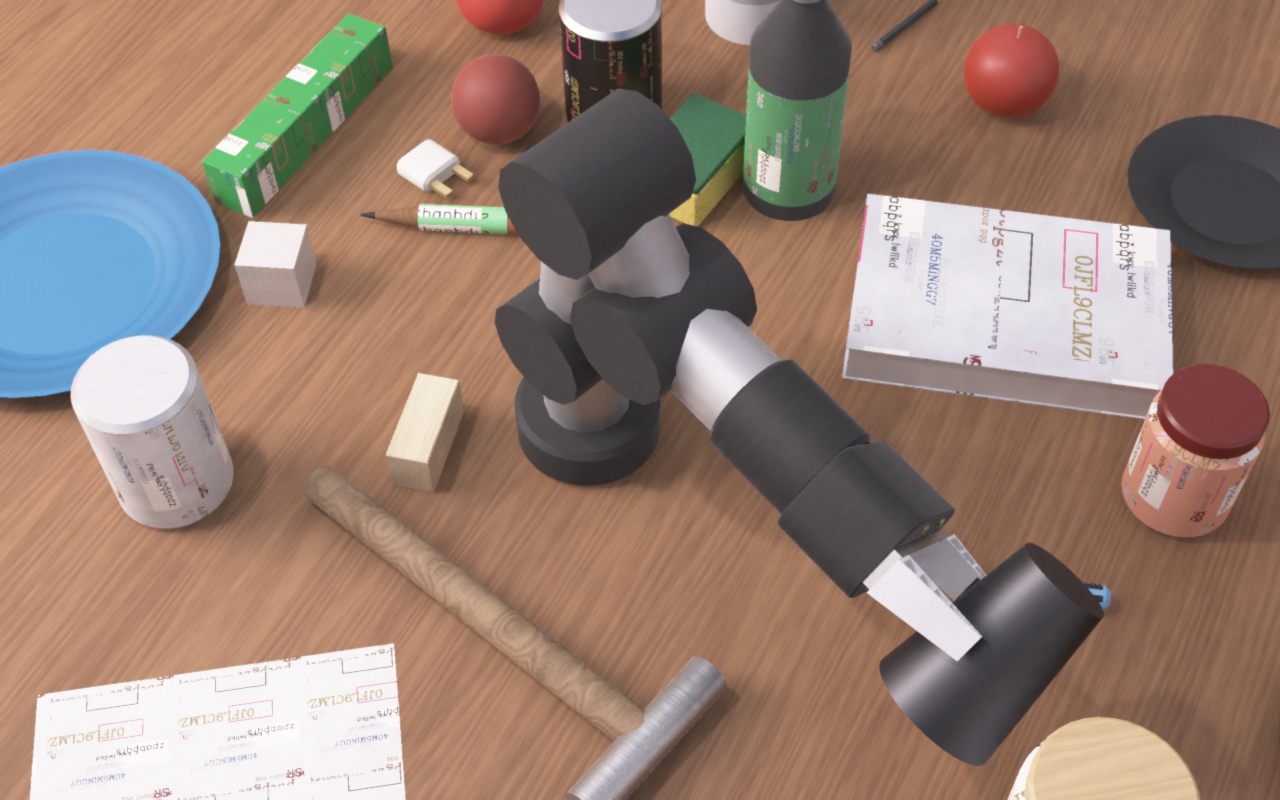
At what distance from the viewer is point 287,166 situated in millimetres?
1194

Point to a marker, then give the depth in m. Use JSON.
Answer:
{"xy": [449, 218], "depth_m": 1.155}

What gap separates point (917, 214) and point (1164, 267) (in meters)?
0.17

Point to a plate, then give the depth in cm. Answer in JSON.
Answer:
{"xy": [1212, 187], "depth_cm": 118.1}

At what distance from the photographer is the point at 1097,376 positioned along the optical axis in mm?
1040

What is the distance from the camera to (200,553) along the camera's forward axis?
1.01m

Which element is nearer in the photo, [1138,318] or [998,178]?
[1138,318]

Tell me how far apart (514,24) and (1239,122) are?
1.838 feet

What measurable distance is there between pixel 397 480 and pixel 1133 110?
637 mm

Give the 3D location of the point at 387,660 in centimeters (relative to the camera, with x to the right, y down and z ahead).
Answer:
(-15.1, 15.6, 95.9)

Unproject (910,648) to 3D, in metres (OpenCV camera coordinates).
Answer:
(0.141, 0.129, 0.835)

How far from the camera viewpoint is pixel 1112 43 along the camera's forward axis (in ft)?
4.21

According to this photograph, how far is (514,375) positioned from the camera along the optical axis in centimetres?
108.9

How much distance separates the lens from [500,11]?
4.121 ft

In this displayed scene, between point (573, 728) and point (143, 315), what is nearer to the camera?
point (573, 728)

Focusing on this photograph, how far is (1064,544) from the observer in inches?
39.46

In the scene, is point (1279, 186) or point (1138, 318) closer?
point (1138, 318)

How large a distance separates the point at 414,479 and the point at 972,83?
52.2 centimetres

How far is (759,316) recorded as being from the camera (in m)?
1.12
